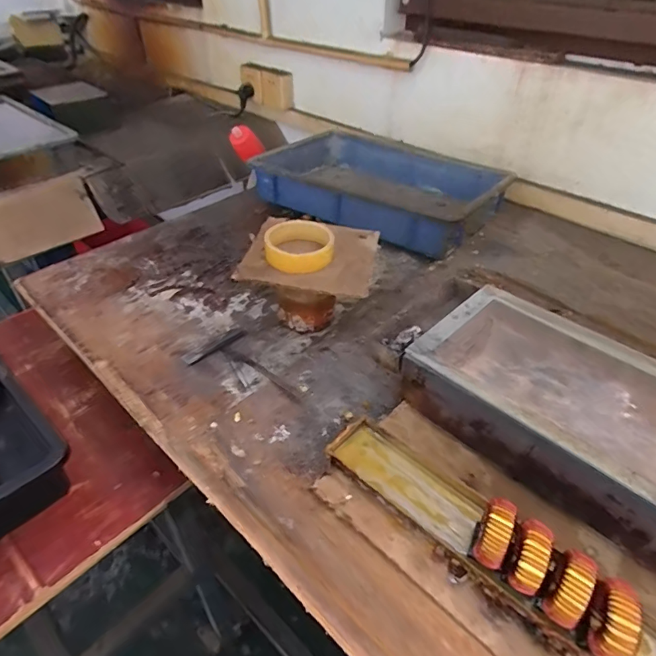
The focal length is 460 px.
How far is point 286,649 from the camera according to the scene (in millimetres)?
889

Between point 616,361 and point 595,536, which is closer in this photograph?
point 595,536

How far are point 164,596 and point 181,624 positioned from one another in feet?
1.466

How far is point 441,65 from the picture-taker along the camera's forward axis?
93.4cm

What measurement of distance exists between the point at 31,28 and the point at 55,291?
1491 millimetres

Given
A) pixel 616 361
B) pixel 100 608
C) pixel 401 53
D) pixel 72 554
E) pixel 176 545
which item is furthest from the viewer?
pixel 100 608

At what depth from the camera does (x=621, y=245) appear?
0.836 meters

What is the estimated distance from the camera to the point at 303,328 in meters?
0.636

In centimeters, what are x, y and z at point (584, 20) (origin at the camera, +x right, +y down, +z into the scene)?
(41.8, -50.3, 75.0)

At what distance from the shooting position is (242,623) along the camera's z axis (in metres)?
0.989

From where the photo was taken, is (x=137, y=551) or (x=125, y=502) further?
(x=137, y=551)

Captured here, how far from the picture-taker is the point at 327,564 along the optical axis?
391 mm

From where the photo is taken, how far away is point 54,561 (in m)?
0.497

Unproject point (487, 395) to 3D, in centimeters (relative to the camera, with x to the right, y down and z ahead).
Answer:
(14.4, 6.2, 41.7)

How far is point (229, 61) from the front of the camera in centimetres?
133.3

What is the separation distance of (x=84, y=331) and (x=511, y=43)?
2.877 feet

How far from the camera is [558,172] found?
885mm

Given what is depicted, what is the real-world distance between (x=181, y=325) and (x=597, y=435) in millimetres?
526

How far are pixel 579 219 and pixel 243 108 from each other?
0.955 metres

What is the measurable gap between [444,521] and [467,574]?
0.046m

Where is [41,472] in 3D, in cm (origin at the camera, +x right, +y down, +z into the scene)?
(-30.9, 15.6, 49.4)

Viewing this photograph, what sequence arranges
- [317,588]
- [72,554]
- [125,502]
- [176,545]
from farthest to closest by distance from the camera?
[176,545] → [125,502] → [72,554] → [317,588]

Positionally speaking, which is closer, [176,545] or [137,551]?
[176,545]
